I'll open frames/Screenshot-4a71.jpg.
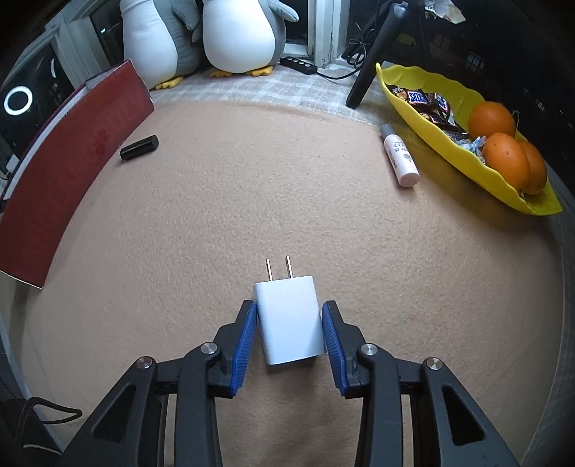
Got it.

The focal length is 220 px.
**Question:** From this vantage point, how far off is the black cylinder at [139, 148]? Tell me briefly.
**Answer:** The depth is 0.197 meters.

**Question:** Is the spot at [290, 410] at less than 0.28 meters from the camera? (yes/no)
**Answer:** Yes

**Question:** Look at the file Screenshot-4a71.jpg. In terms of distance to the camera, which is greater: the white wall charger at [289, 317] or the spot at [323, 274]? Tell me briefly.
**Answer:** Farther: the spot at [323, 274]

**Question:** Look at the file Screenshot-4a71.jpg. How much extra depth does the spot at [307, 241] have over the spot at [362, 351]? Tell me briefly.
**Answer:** Something like 0.086 meters.

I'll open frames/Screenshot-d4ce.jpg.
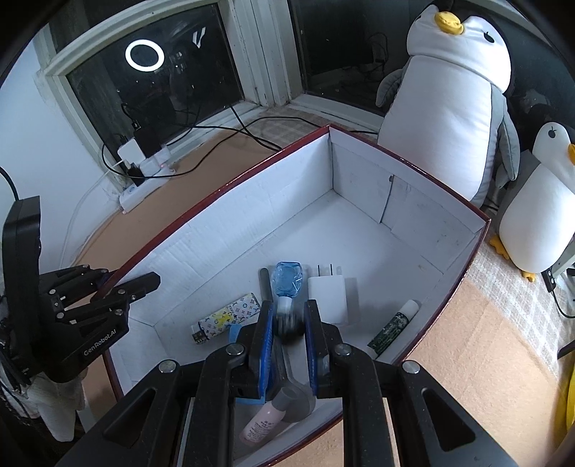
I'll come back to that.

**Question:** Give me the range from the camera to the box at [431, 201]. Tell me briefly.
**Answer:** 0.171 meters from the camera.

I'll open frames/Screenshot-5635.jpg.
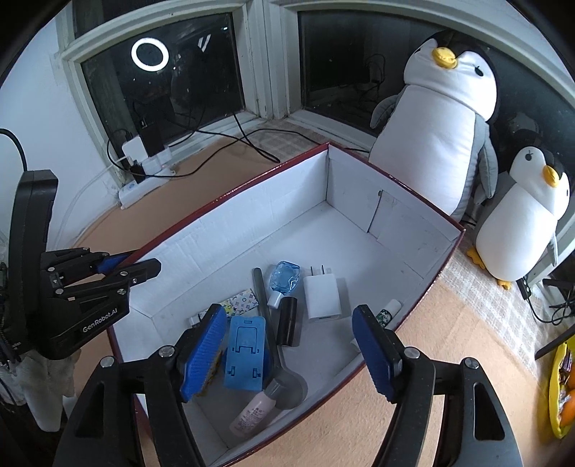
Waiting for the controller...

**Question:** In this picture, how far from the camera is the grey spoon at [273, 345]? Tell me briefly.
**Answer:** It's 0.213 meters away.

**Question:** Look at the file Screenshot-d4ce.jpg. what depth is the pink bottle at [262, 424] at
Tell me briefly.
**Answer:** 0.144 meters.

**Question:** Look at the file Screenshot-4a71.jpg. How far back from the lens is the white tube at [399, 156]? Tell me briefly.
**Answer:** 0.166 meters, roughly.

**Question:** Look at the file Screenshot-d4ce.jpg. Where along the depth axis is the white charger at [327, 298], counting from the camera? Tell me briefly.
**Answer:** Around 0.198 meters.

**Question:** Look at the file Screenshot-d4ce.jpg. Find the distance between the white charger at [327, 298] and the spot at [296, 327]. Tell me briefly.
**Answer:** Roughly 0.091 meters.

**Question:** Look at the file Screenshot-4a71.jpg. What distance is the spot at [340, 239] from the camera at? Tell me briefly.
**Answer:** Depth: 0.159 meters.

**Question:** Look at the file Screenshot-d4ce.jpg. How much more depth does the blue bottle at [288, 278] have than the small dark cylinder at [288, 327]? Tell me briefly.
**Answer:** Roughly 0.112 meters.

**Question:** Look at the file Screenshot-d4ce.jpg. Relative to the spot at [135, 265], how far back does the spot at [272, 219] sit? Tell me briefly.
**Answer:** Just about 0.094 meters.

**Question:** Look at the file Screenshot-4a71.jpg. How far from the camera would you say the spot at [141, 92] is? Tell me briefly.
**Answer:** 0.202 meters or so.

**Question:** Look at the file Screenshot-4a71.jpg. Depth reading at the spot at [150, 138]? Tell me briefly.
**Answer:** Its depth is about 0.194 meters.

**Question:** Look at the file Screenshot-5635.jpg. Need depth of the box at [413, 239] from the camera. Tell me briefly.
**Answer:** I'd estimate 0.233 meters.

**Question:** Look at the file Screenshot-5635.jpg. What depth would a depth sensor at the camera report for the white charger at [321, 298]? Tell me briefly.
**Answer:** Maybe 0.223 meters.

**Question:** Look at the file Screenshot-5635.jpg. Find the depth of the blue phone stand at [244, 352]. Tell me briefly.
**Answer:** The blue phone stand at [244, 352] sits about 0.197 meters away.

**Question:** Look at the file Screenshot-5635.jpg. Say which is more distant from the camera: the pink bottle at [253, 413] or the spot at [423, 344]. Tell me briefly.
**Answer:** It's the spot at [423, 344].

